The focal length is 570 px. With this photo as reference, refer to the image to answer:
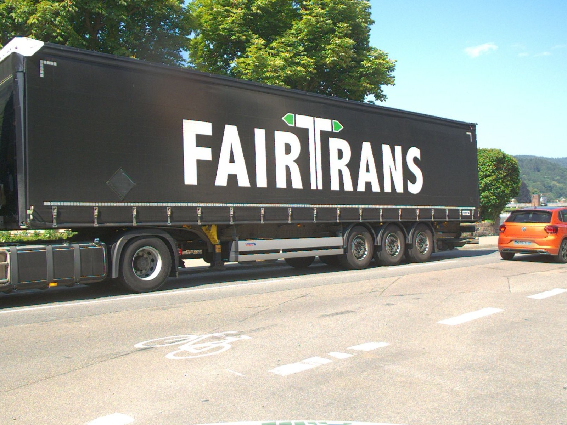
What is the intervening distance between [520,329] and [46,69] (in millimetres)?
7966

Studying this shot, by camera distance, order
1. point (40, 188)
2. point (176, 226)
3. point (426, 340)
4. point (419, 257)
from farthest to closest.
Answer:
point (419, 257)
point (176, 226)
point (40, 188)
point (426, 340)

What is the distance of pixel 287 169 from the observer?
12648 mm

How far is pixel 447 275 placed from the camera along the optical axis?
12.4 m

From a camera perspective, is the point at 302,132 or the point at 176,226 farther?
the point at 302,132

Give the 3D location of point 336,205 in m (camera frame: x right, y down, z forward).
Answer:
(1.25, -0.15, 13.67)

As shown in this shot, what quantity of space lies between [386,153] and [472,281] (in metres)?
4.66

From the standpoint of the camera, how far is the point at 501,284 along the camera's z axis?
10.9m

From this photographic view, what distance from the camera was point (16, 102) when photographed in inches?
359

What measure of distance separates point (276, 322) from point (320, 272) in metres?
5.86

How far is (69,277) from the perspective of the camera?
30.6 ft

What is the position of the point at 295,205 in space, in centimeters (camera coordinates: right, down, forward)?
(27, -15, 1268)

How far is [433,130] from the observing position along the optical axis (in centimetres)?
1635

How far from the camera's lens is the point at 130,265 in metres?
10.1

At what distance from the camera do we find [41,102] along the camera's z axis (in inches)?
361

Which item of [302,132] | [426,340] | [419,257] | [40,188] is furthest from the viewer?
[419,257]

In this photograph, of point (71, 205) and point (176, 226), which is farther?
point (176, 226)

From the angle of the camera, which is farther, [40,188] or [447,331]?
[40,188]

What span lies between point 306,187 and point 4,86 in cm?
638

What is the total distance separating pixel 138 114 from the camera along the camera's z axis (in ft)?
33.4

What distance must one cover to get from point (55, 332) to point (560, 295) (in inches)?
316

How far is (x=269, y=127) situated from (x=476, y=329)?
661cm

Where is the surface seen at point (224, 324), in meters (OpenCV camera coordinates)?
(-0.78, 1.41, 7.53)
